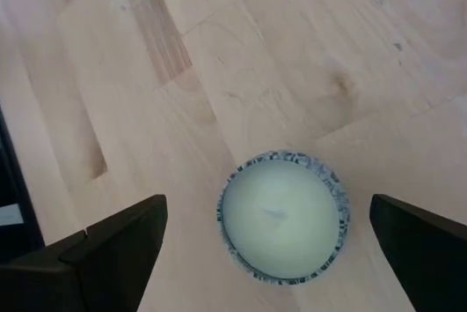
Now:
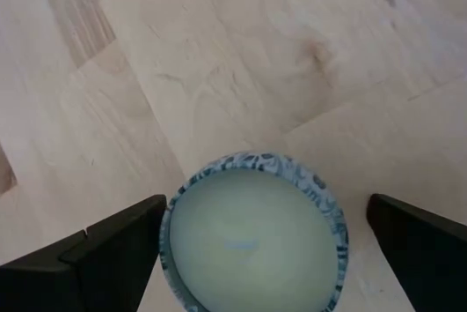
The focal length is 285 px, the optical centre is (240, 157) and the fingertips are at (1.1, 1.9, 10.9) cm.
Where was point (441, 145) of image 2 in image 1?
[434, 152]
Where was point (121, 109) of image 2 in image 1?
[192, 117]
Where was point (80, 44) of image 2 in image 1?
[164, 68]
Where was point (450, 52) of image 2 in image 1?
[441, 83]
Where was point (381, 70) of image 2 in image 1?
[390, 95]
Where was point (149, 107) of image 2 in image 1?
[214, 116]
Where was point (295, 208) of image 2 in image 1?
[315, 191]
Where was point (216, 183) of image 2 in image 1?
[263, 170]
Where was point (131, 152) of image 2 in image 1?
[197, 149]
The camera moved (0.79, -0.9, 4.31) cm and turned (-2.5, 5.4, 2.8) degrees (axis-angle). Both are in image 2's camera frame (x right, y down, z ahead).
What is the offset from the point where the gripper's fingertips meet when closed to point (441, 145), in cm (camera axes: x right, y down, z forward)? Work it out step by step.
Match in image 1: (434, 152)
Lens distortion: small
With the camera's turn undone = (434, 152) rotated by (2.5, -5.4, -2.8) degrees = (397, 132)
Shift in x = 397 - 441 = -44 px
Pixels from centre = 397 - 240 = 157 px
Depth = (focal length * move right - pixels from centre * move ahead) / shift = (285 * 0.79 - 157 * 4.31) / (-44) = (225.15 - 676.67) / (-44) = -451.52 / (-44) = 10.3 cm
Right of the camera = (x - centre x) * depth / focal length = (441 - 240) * 10.3 / 285 = 7.3 cm
Down from the camera = (y - centre y) * depth / focal length = (145 - 157) * 10.3 / 285 = -0.4 cm
From the fingertips = (right, down, depth) - fingertips = (7.3, -0.4, 10.3) - (1.1, 1.9, 10.9) = (6.2, -2.3, -0.6) cm
Is that point where the fingertips would close? no
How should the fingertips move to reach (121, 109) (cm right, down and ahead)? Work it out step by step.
Match in image 1: (192, 117)
Lens distortion: small
With the camera's turn undone = (192, 117) rotated by (2.5, -5.4, -2.8) degrees = (161, 106)
Shift in x = 161 - 121 = 40 px
Pixels from centre = 161 - 240 = -79 px
Depth = (focal length * move right - pixels from centre * move ahead) / shift = (285 * 0.79 - (-79) * 4.31) / 40 = (225.15 - (-340.49)) / 40 = 565.64 / 40 = 14.1 cm
Right of the camera = (x - centre x) * depth / focal length = (121 - 240) * 14.1 / 285 = -5.9 cm
Down from the camera = (y - centre y) * depth / focal length = (109 - 157) * 14.1 / 285 = -2.4 cm
From the fingertips = (right, down, depth) - fingertips = (-5.9, -2.4, 14.1) - (1.1, 1.9, 10.9) = (-7.0, -4.3, 3.2) cm
Is that point where the fingertips would close? no
